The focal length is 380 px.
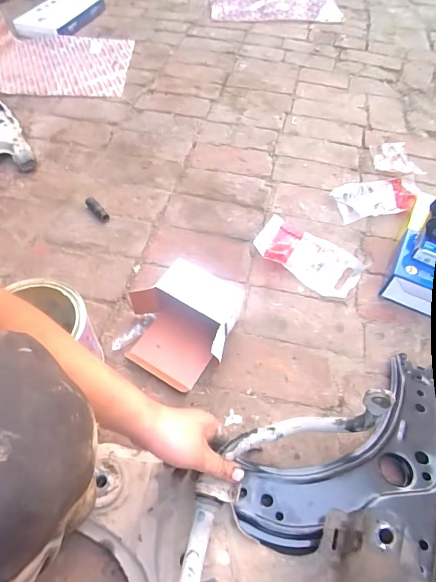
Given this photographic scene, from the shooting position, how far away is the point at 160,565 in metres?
0.465

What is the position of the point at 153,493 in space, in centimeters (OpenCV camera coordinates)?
(-9.0, 28.5, 53.1)

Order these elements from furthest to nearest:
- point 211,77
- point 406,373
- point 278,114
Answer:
point 211,77 → point 278,114 → point 406,373

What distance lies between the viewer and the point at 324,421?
1.895ft

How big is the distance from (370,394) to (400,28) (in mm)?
1577

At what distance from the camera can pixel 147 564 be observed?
1.553ft

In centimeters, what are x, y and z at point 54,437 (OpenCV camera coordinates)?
(-9.2, 8.2, 21.1)

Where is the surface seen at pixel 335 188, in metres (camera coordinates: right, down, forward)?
(0.294, -0.256, 0.939)

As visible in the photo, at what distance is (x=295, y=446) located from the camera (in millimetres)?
606

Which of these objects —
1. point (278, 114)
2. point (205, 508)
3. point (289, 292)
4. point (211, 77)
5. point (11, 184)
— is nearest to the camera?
point (205, 508)

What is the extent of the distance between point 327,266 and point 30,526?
717 millimetres

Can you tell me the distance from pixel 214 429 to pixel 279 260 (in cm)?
43.8

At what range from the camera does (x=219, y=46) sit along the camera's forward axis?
1.386 meters

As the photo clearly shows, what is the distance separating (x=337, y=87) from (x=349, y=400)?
104.2 centimetres

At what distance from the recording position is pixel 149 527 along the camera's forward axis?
0.502 metres

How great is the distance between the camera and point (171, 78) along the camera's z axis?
1.270m

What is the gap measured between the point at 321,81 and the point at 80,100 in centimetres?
79.0

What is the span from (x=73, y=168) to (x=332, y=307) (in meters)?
0.768

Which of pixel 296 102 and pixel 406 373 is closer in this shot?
pixel 406 373

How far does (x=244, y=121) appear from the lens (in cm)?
111.8

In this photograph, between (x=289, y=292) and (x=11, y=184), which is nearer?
(x=289, y=292)

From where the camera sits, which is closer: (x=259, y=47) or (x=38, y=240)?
(x=38, y=240)

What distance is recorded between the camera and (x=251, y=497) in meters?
0.519
